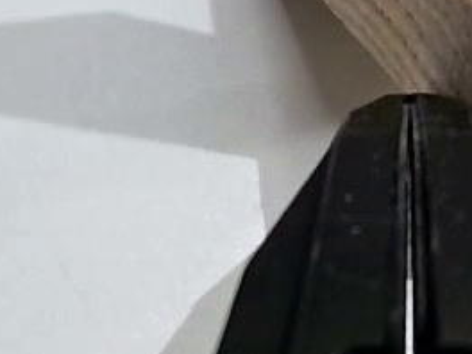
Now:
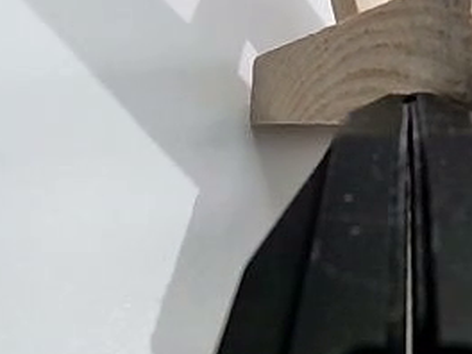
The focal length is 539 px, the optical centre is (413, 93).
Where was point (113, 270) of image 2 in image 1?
[91, 131]
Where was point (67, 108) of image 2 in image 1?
out of view
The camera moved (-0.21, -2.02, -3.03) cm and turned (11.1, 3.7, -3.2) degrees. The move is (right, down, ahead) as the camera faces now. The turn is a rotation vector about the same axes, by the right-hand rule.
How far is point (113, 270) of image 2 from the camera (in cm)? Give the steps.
Same point in image 1: (91, 131)
Lens distortion: small
With the camera's turn undone = (91, 131) rotated by (-11.1, -3.7, 3.2) degrees = (26, 222)
Shift in x = 26 − 113 = -87 px
Pixels from centre = 26 − 413 = -387 px
Depth = (focal length × move right − pixels from centre × move ahead) / shift = (539 × (-0.21) − (-387) × (-3.03)) / (-87) = (-113.19 − 1172.61) / (-87) = -1285.8 / (-87) = 14.8 cm
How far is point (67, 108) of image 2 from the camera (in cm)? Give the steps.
Same point in image 1: out of view, so can't triangulate
Estimated depth ≈ 17.7 cm
